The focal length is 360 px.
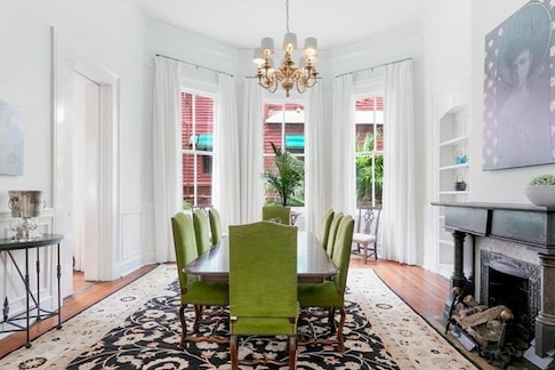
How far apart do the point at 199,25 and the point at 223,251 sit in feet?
14.2

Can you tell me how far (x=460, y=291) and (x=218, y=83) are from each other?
497 centimetres

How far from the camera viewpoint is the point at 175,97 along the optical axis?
589 cm

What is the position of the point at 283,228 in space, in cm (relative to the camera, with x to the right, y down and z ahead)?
(4, 25, 203)

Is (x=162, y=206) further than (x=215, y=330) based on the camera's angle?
Yes

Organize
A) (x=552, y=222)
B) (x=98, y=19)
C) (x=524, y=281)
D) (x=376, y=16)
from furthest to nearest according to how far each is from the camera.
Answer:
(x=376, y=16)
(x=98, y=19)
(x=524, y=281)
(x=552, y=222)

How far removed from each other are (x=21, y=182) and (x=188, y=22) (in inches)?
144

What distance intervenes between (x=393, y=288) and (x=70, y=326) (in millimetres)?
3407

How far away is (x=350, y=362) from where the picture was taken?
2433 mm

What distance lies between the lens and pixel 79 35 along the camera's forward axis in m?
4.12

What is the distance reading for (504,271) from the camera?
8.96 feet

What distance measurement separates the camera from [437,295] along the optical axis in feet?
13.3

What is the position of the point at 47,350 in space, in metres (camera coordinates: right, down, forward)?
(-1.69, 1.21, 2.66)

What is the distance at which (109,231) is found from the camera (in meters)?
4.77

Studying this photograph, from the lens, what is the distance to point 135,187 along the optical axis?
549 centimetres

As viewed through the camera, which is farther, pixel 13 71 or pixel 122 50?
pixel 122 50

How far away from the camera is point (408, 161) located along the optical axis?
5.71 m

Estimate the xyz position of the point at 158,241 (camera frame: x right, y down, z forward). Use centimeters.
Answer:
(-190, 90, 579)

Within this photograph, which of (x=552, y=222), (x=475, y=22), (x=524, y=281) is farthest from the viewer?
(x=475, y=22)

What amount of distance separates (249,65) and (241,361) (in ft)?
17.8

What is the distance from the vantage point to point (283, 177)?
249 inches

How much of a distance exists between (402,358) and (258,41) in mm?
5568

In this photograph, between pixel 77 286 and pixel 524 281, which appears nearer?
pixel 524 281
